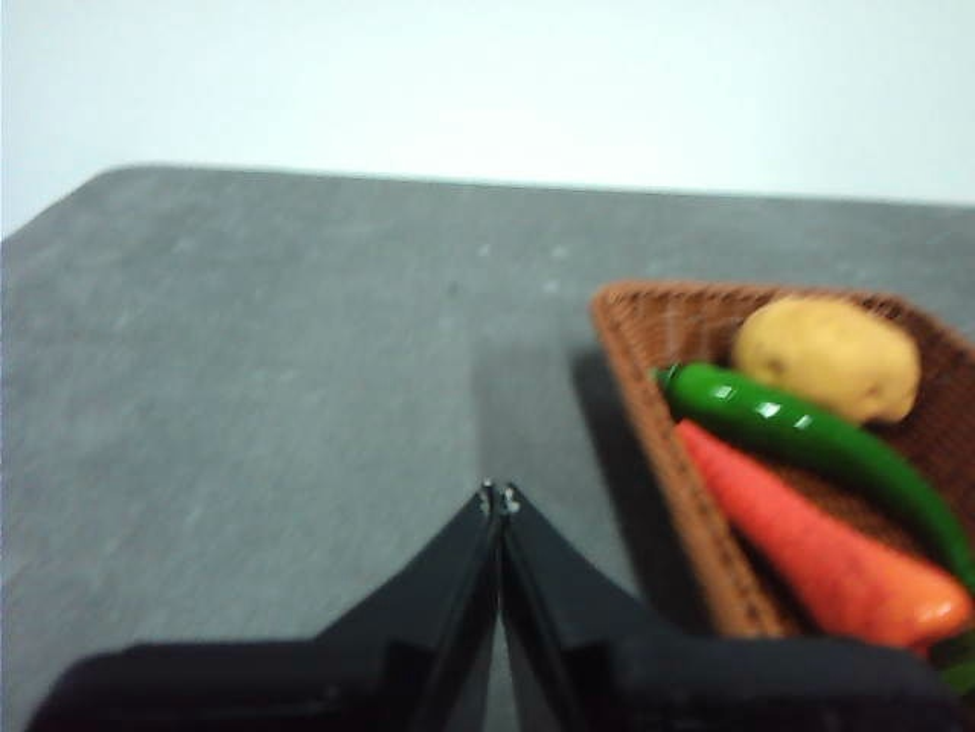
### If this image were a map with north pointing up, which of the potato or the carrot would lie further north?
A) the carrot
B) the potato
B) the potato

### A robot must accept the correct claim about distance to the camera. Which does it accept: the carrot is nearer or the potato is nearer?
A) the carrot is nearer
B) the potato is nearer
A) the carrot is nearer

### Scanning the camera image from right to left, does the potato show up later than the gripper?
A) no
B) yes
A) no

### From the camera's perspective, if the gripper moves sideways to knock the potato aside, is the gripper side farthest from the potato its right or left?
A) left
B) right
A) left

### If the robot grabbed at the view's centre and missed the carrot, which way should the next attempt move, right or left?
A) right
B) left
A) right

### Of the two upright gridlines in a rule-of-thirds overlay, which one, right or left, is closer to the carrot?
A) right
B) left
A) right

